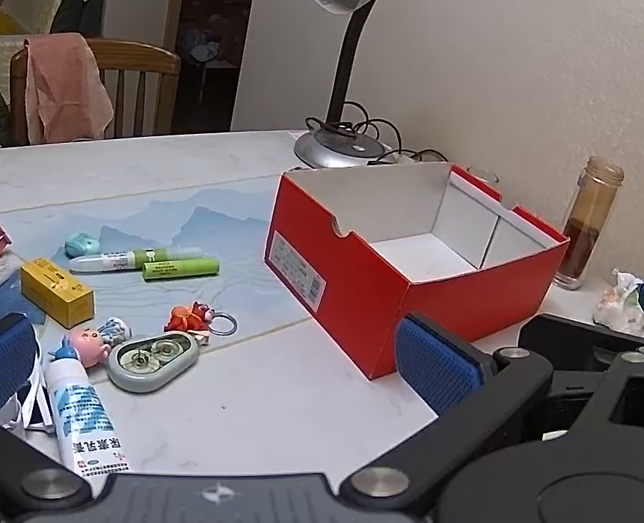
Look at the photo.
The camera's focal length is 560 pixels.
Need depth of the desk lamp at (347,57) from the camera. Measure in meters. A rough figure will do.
It's 0.91 m away.
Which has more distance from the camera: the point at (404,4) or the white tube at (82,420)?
I'd go with the point at (404,4).
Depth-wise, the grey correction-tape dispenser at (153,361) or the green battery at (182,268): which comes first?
The grey correction-tape dispenser is closest.
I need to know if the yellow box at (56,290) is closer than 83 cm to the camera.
Yes.
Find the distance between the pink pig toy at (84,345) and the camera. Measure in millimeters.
Estimated at 415 mm.
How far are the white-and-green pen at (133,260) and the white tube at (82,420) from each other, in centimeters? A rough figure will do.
It comes to 23 cm.
